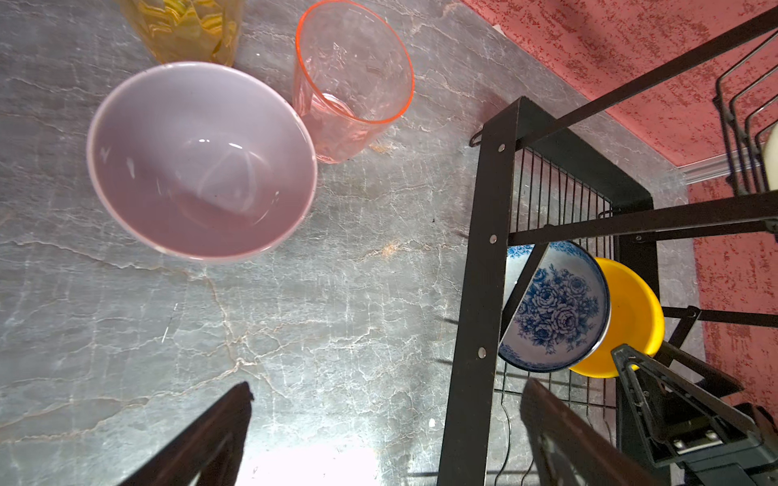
If the pale pink bowl at (201,156) were pushed directly toward the centre of the photo, which way would it move in the image, left or right?
right
Turn this picture through a full turn: is the blue-white bowl at (568,314) then on the left or right of it?
right
